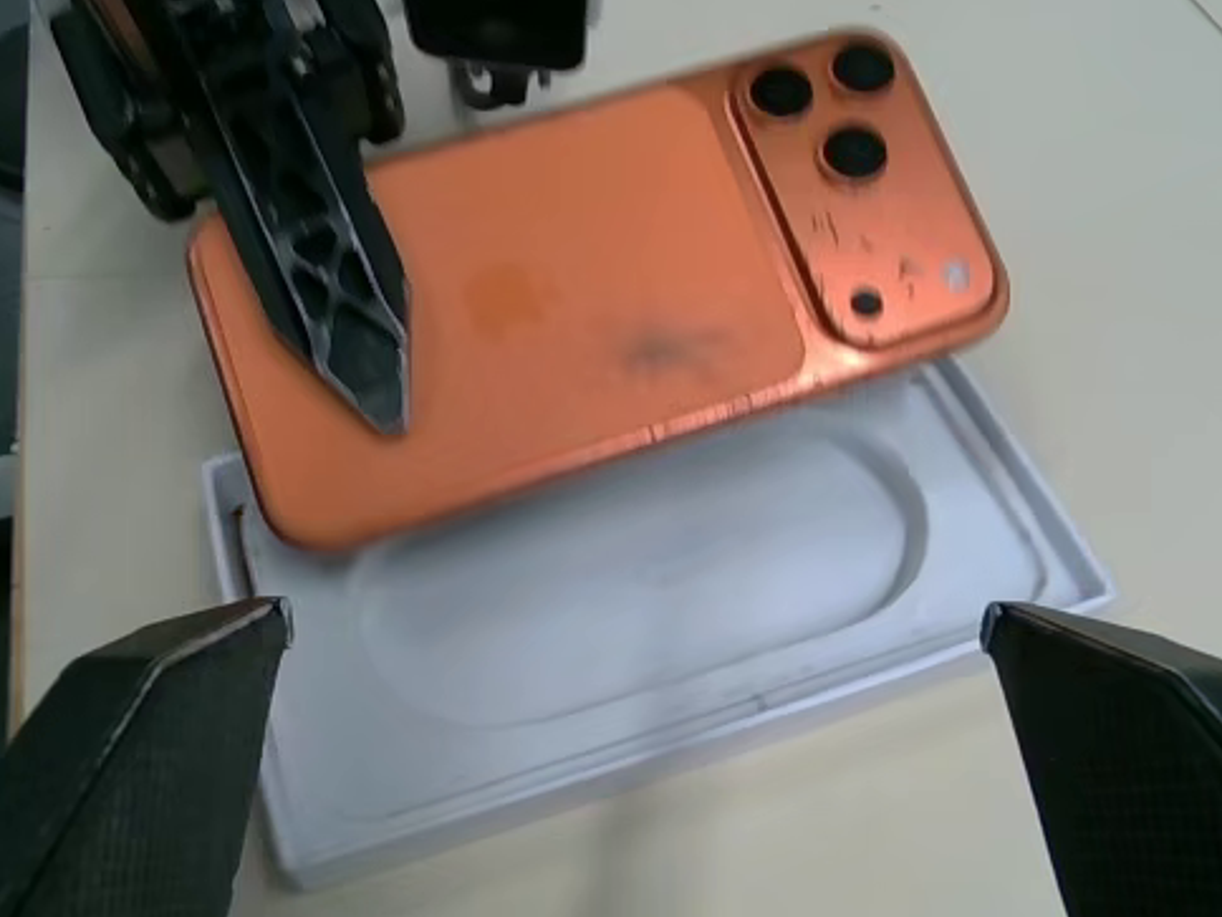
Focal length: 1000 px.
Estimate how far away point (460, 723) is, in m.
0.21
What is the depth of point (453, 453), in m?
0.19
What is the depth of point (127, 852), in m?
0.07
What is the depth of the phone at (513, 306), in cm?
20.7
